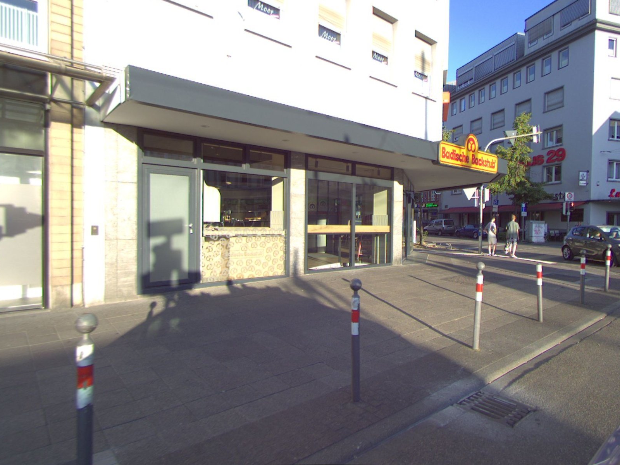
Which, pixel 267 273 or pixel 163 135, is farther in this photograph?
pixel 267 273

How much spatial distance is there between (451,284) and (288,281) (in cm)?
350

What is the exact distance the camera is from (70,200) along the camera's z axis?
6.02 metres

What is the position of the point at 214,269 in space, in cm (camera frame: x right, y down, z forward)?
(-184, 68, 752)

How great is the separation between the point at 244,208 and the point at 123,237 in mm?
14645

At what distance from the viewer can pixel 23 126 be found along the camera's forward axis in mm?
6850

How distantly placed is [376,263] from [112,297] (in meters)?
6.32

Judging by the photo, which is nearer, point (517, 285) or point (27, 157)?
point (27, 157)

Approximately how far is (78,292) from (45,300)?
44 cm

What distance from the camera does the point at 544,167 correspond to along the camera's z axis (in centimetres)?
3267

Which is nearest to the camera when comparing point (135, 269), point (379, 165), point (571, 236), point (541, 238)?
point (135, 269)

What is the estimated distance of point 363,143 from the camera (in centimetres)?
746

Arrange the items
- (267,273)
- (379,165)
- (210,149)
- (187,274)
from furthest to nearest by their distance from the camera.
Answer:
(379,165) → (210,149) → (267,273) → (187,274)

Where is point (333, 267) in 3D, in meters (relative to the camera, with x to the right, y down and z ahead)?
(0.58, 0.82, 9.24)

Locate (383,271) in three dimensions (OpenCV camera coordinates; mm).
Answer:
(1831, 920, 9408)

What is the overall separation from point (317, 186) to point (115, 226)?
15580 mm

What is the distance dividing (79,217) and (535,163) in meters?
36.8

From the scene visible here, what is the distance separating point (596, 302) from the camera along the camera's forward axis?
690 cm

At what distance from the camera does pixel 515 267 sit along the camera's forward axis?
11.5 meters

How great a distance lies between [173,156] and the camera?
8.04 meters

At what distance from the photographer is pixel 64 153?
233 inches

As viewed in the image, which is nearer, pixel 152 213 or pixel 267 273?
pixel 152 213

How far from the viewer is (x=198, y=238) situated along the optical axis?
7.22 metres
